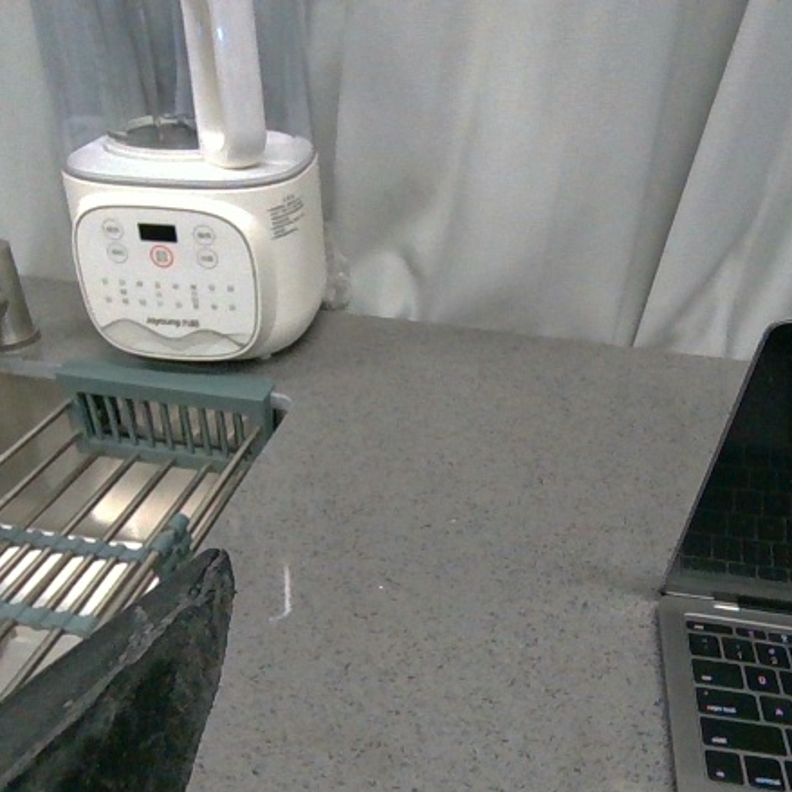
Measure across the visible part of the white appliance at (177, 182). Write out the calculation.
Physical span ≈ 20.1 cm
Edge pixels: (67, 195), (316, 168)
Span in pixels = sqrt((316 - 67)^2 + (195 - 168)^2) = 250 px
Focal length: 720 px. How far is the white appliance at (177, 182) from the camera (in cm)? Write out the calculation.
Depth = focal length * physical span / span in pixels = 720 * 20.1 / 250 = 57.9 cm
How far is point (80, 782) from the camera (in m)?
0.066
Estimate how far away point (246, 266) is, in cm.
57.7
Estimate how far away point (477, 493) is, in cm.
52.6
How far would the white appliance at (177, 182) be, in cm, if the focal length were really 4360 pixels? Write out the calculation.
Depth = focal length * physical span / span in pixels = 4360 * 20.1 / 250 = 350.5 cm
